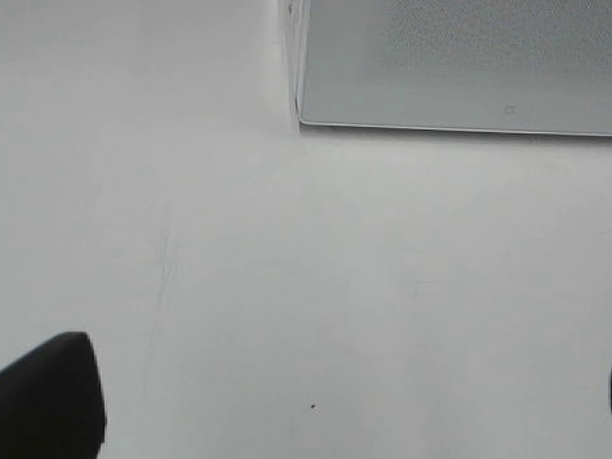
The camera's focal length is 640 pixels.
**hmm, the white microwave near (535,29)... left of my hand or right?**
Right.

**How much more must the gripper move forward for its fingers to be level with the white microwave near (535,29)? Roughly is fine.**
13 in.

